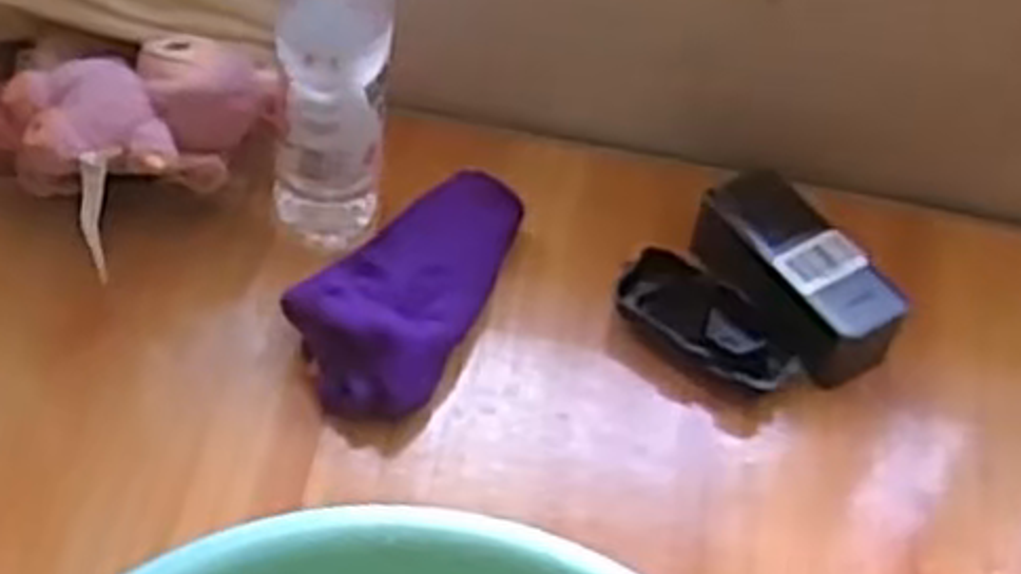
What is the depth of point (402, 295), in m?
0.840
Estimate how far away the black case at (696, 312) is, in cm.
87.3
